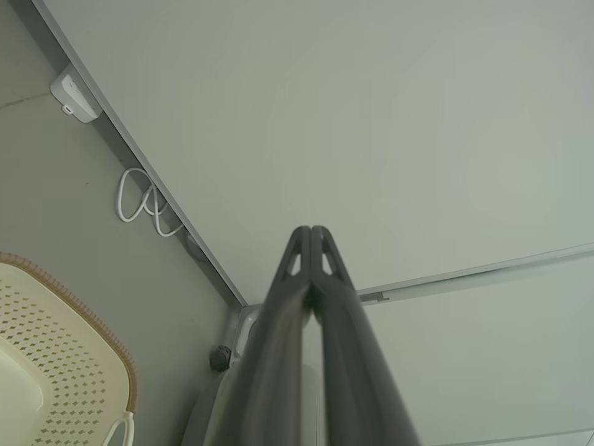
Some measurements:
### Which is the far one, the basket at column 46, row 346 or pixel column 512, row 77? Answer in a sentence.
Between pixel column 512, row 77 and the basket at column 46, row 346, the one that lies farther from the camera is pixel column 512, row 77.

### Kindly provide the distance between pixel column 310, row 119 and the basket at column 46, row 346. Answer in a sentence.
Going straight from pixel column 310, row 119 to the basket at column 46, row 346 covers 570 millimetres.

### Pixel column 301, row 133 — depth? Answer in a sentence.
The estimated depth of pixel column 301, row 133 from the camera is 631 millimetres.

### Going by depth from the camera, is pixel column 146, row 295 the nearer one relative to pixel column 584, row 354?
yes

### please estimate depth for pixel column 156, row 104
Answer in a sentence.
From the viewpoint of this photo, pixel column 156, row 104 is 625 millimetres away.

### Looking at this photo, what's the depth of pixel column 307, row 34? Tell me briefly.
Pixel column 307, row 34 is at a depth of 523 millimetres.

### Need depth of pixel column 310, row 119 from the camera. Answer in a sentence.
The camera sees pixel column 310, row 119 at a depth of 611 millimetres.

